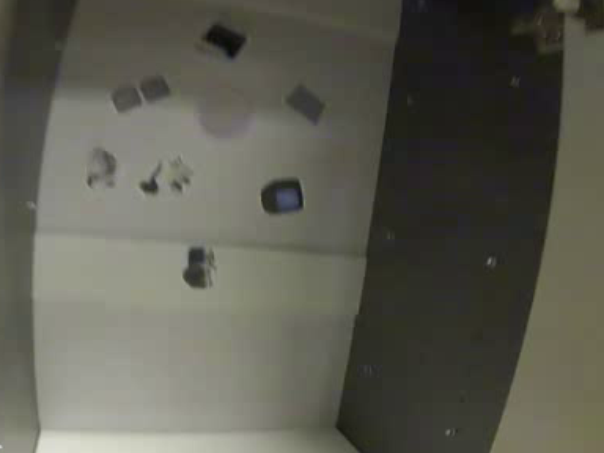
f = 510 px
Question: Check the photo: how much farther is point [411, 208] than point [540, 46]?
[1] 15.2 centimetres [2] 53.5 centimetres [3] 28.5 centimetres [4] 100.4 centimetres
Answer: 1

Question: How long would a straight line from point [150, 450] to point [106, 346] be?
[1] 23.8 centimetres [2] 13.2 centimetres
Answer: 2

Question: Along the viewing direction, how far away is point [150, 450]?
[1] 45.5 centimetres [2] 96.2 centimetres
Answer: 1

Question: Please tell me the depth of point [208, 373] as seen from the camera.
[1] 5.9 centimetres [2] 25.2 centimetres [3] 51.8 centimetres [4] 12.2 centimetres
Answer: 3

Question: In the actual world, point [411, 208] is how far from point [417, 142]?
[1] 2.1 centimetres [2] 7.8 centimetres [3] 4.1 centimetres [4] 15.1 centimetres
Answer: 2

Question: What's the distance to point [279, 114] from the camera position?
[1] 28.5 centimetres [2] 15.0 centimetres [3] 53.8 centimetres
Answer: 3

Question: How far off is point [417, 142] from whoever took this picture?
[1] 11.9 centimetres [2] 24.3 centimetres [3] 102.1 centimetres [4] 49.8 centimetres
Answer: 4

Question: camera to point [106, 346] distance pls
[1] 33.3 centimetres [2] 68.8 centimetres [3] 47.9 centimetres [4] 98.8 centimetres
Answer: 3

